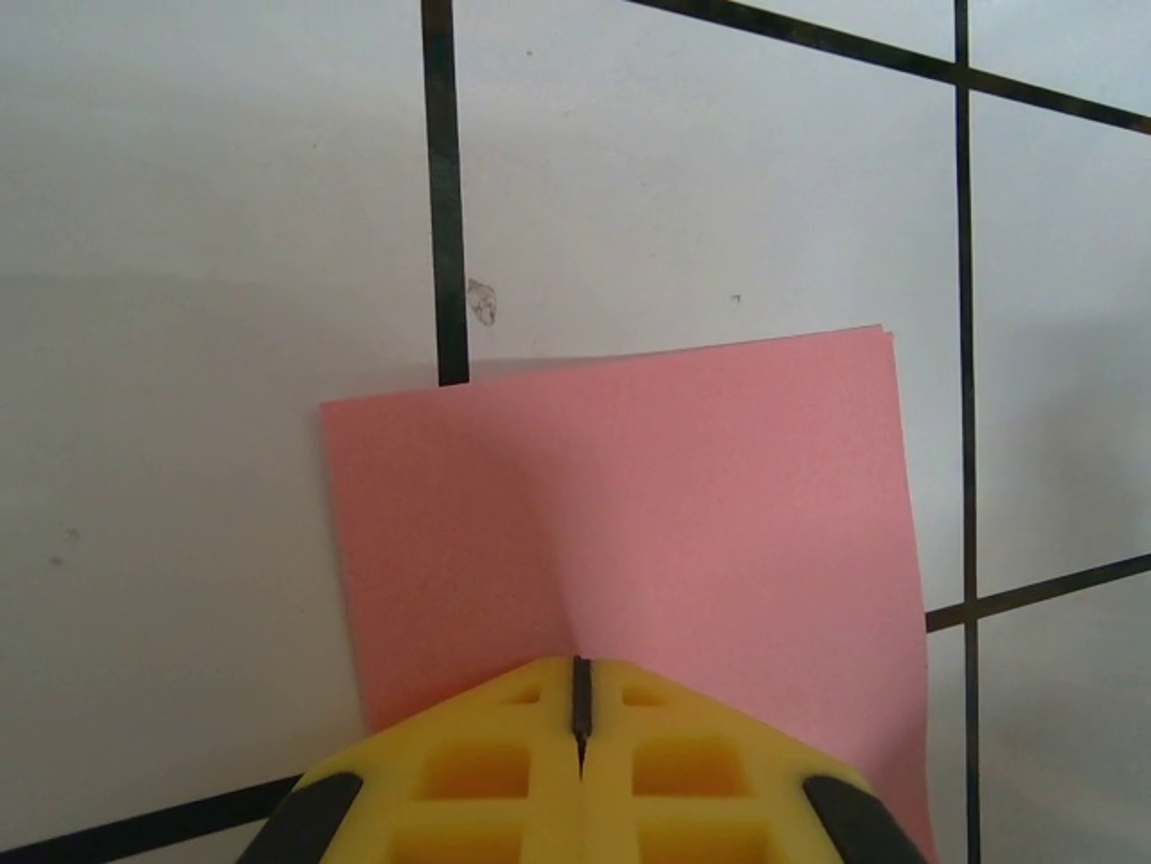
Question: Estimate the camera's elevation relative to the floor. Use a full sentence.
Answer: The camera is 85 millimeters above the floor.

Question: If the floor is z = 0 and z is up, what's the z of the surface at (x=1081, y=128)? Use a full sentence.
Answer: Measured up from the floor, the surface at (x=1081, y=128) is at 0 millimeters.

